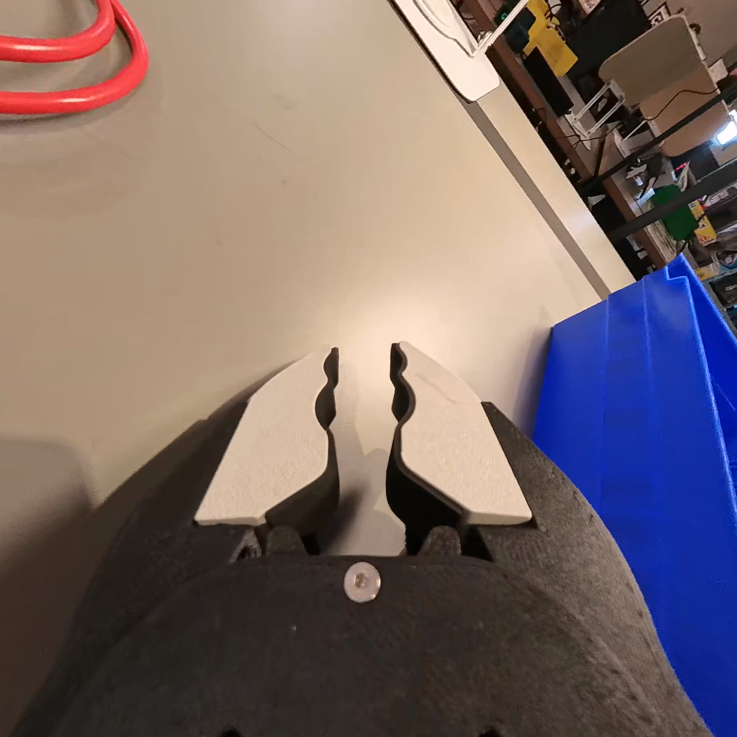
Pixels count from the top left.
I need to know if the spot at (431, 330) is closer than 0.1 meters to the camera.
no
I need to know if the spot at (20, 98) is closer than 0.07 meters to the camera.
no
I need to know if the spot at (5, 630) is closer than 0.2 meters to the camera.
yes
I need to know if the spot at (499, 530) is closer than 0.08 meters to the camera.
yes
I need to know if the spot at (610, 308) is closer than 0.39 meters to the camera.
yes
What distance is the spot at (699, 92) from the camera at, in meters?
1.274 meters
